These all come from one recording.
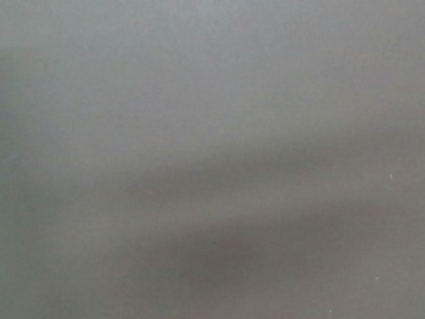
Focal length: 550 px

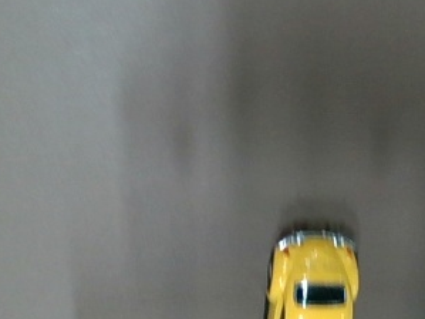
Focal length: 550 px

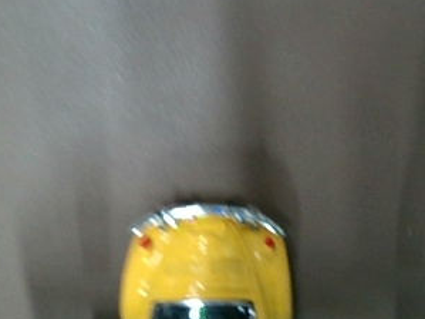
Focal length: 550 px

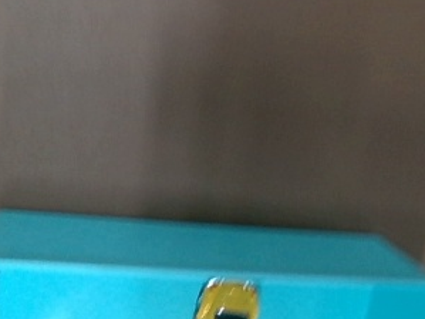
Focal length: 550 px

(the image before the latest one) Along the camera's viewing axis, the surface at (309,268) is 6.2 in out.
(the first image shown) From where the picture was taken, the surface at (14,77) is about 20.6 in away.
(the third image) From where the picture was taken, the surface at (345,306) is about 6.3 in away.
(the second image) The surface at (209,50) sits 10.2 in from the camera.
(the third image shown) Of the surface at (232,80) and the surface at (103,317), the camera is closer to the surface at (232,80).
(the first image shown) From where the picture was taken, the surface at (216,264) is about 21.8 in away.
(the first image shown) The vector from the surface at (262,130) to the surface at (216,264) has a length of 5.6 in.
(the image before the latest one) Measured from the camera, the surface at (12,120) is 6.0 in away.
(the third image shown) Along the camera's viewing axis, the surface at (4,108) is 5.9 in out.
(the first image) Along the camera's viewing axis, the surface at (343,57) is 19.8 in out.
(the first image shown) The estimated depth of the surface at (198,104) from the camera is 20.5 in.
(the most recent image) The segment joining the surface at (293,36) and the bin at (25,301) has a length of 10.7 in.
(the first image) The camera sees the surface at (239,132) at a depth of 20.6 in.
